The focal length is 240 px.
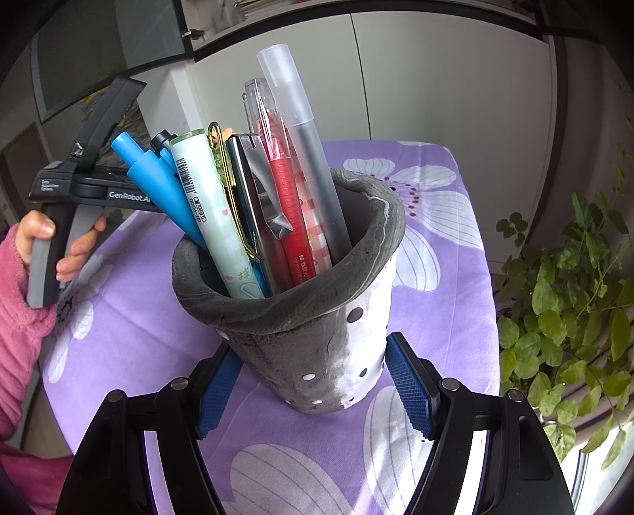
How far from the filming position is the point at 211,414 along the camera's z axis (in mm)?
71

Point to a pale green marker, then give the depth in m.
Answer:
(210, 214), 0.061 m

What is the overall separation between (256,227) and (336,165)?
29.6cm

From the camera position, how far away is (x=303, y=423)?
0.365 ft

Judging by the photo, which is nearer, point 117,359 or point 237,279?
point 237,279

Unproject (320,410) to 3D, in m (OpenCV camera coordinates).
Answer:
(0.003, 0.068, 0.106)

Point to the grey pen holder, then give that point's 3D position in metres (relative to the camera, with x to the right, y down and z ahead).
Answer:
(301, 317), at (-0.003, 0.010, 0.050)

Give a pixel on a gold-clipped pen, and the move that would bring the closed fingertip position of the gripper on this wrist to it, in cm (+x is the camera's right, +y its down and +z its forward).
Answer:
[226,174], offset (-2.7, -6.5, -6.4)

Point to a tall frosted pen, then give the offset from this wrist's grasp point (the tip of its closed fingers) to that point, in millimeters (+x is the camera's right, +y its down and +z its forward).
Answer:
(305, 147), offset (-4, -73, -63)

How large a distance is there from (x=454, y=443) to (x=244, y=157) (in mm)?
101

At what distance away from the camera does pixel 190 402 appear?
6.6 cm

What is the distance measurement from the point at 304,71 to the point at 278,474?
724mm

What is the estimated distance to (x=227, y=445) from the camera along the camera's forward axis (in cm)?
10.6

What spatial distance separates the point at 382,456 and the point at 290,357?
8.3 cm

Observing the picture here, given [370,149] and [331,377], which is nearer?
[331,377]

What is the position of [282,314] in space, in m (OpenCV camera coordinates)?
(-0.007, 0.009, 0.050)

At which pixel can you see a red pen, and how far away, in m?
(292, 206), 0.075 m

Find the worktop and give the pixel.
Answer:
(131, 337)

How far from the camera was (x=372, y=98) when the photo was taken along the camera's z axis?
0.49 m

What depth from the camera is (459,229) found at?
192 millimetres

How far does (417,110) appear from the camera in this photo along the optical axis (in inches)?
18.58

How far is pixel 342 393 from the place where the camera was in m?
0.09

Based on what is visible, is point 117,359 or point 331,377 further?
point 117,359
